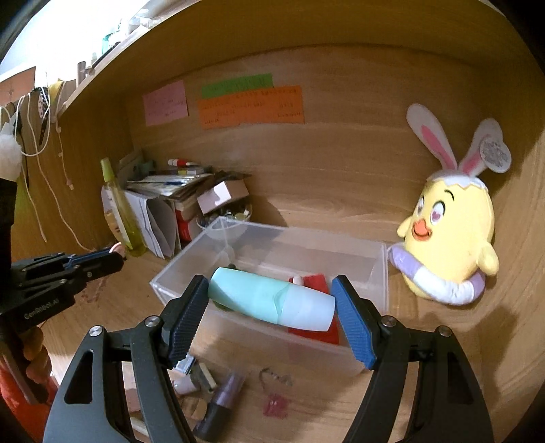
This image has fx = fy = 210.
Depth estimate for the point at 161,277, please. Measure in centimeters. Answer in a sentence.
Looking through the camera, the point at 161,277 is about 23.0 centimeters away.

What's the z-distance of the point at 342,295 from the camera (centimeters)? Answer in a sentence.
The point at 342,295 sits 9.8 centimeters from the camera.

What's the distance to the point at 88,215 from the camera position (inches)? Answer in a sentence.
In this image, the depth of the point at 88,215 is roughly 14.7 inches.

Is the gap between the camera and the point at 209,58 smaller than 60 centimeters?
Yes.

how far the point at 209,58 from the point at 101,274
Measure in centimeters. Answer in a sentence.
Between the point at 209,58 and the point at 101,274, the distance is 36.2 centimeters.

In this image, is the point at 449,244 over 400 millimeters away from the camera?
No.

